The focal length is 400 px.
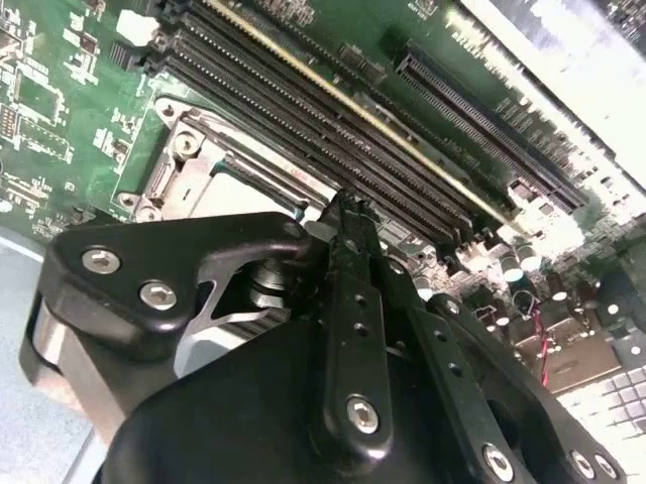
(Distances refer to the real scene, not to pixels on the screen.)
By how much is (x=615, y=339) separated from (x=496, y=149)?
10.6 centimetres

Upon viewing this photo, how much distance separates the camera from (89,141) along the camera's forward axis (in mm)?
168

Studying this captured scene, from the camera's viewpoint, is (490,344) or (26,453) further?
(26,453)

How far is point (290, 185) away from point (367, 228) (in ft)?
0.148

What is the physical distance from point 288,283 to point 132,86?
0.329 ft

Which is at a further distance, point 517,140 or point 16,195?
point 16,195

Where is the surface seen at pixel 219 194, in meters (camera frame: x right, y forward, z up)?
(-0.042, 0.168, 0.019)

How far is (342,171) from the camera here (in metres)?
0.159

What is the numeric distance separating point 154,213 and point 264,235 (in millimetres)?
101

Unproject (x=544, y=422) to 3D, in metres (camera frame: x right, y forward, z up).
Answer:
(0.047, 0.084, -0.039)

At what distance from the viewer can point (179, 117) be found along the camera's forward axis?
150 millimetres

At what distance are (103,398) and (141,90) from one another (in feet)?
0.402

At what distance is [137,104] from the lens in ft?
0.504

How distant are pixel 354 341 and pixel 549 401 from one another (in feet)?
0.164

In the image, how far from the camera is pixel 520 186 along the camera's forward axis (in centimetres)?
15.6

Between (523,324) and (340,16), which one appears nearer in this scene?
(340,16)

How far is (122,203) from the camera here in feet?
0.612

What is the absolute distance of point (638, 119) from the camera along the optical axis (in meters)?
0.068

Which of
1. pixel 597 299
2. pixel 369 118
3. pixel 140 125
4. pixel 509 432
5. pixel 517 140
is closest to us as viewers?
pixel 509 432

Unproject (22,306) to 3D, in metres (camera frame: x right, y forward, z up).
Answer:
(-0.146, 0.194, -0.032)

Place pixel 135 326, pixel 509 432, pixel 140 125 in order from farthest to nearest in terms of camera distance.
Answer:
pixel 140 125 > pixel 509 432 > pixel 135 326

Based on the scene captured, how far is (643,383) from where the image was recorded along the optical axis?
0.160 meters

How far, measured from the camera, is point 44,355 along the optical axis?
0.246 ft
